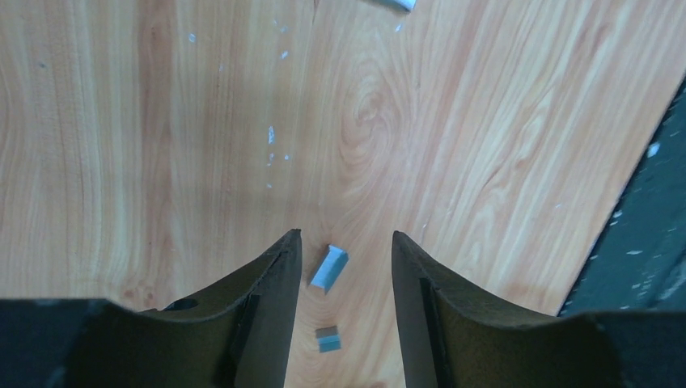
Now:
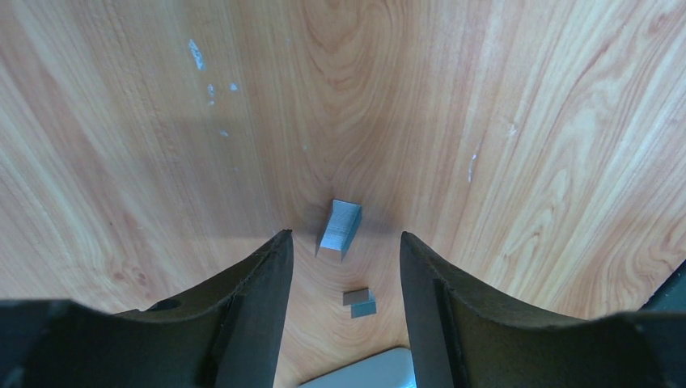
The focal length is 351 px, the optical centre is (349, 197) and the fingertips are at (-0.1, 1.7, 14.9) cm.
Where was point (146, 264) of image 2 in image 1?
[160, 285]
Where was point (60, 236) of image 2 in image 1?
[99, 249]
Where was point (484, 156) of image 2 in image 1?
[431, 226]
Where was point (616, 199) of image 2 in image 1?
[508, 266]
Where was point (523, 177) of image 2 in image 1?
[453, 244]
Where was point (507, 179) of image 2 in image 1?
[443, 244]
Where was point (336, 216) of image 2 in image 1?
[328, 258]
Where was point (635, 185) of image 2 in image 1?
[518, 258]
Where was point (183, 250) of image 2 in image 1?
[198, 274]
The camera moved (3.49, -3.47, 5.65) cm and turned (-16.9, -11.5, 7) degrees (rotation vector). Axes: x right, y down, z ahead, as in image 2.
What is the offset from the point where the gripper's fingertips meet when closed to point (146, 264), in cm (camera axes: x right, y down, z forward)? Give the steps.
In image 1: (160, 285)
Lens distortion: small
Without the rotation = (160, 285) rotated by (16.9, 11.5, -7) degrees = (252, 193)
Parallax in x = 252 - 146 = 106 px
Pixels from centre = 252 - 349 = -97 px
Depth = (focal length * move right - pixels from centre * move ahead) / parallax = (351 * 3.49 - (-97) * 5.65) / 106 = (1224.99 - (-548.05)) / 106 = 1773.04 / 106 = 16.7 cm
Right of the camera = (x - centre x) * depth / focal length = (146 - 349) * 16.7 / 351 = -9.7 cm
Down from the camera = (y - centre y) * depth / focal length = (264 - 197) * 16.7 / 351 = 3.2 cm
Offset = (right, down, depth) - fingertips = (-9.7, 3.2, 16.7) - (-0.1, 1.7, 14.9) = (-9.6, 1.5, 1.8) cm
Is that point where the fingertips would close? no
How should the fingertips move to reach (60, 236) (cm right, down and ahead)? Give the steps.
In image 1: (99, 249)
Lens distortion: small
Without the rotation = (99, 249) rotated by (16.9, 11.5, -7) degrees = (196, 167)
Parallax in x = 196 - 60 = 136 px
Pixels from centre = 196 - 349 = -153 px
Depth = (focal length * move right - pixels from centre * move ahead) / parallax = (351 * 3.49 - (-153) * 5.65) / 136 = (1224.99 - (-864.45)) / 136 = 2089.44 / 136 = 15.4 cm
Right of the camera: about -12.9 cm
Down from the camera: about 1.7 cm
Offset = (right, down, depth) - fingertips = (-12.9, 1.7, 15.4) - (-0.1, 1.7, 14.9) = (-12.8, 0.0, 0.5) cm
Is that point where the fingertips would close? no
